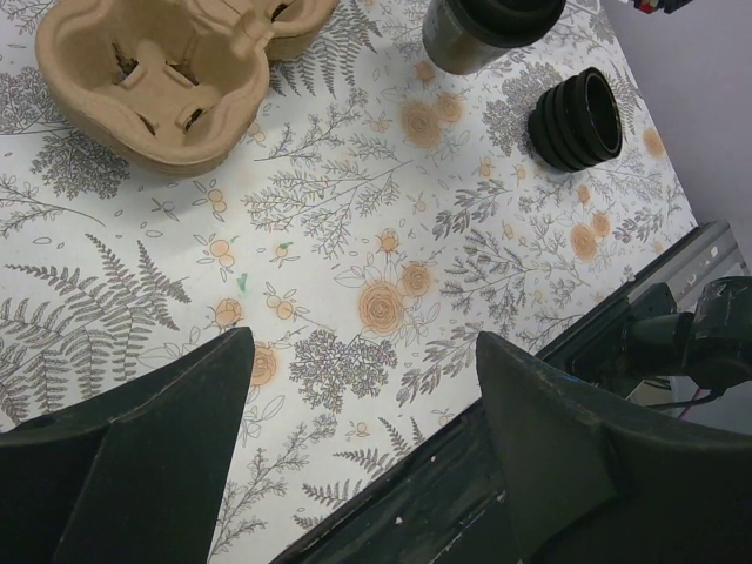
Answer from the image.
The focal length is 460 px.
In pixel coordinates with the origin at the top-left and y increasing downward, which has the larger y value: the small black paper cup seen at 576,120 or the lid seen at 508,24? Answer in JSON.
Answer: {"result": "the small black paper cup"}
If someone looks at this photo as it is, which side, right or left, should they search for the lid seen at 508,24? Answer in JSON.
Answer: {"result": "right"}
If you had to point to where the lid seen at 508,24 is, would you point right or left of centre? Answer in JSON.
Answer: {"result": "right"}
